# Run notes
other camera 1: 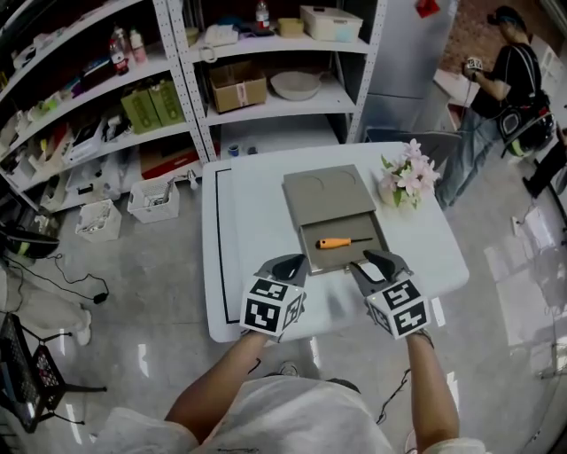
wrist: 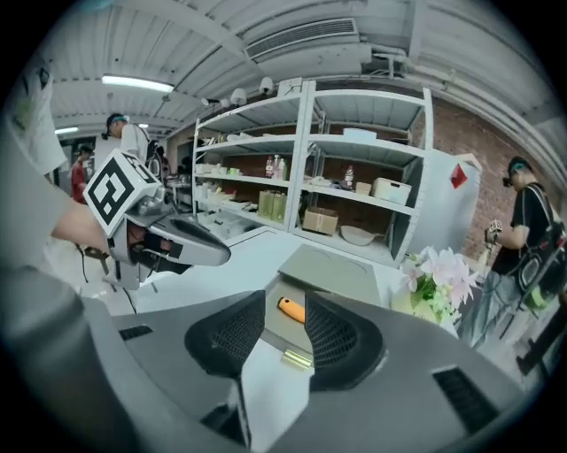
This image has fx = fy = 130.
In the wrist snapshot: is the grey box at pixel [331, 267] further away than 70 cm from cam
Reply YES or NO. NO
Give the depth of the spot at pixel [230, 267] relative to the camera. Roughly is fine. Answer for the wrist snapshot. about 36 cm
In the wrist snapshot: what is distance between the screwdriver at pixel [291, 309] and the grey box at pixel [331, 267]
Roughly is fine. about 17 cm
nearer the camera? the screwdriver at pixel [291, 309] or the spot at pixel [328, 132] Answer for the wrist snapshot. the screwdriver at pixel [291, 309]
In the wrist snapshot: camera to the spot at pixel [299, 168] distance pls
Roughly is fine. about 108 cm
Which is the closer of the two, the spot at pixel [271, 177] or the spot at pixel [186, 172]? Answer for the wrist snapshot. the spot at pixel [271, 177]
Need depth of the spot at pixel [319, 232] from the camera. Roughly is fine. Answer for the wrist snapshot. about 123 cm
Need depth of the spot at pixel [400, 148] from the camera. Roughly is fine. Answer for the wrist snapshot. about 67 cm
